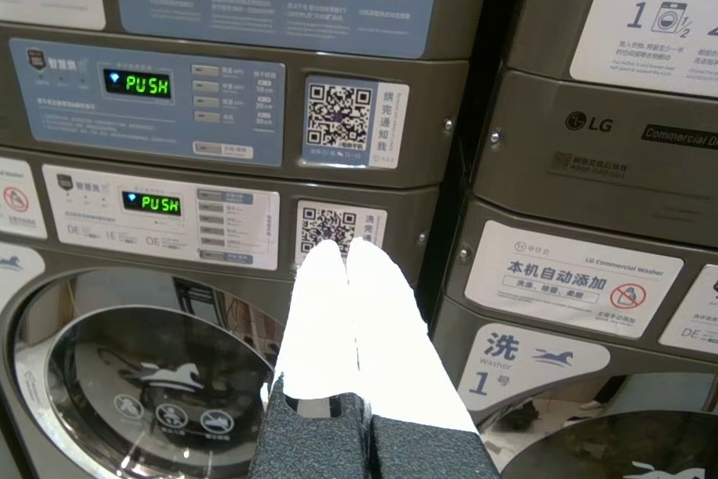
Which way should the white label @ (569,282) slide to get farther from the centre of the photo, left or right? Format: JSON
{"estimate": "right"}

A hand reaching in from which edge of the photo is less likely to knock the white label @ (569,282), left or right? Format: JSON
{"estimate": "left"}

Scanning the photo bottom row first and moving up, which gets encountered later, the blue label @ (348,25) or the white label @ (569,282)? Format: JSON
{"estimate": "the blue label"}

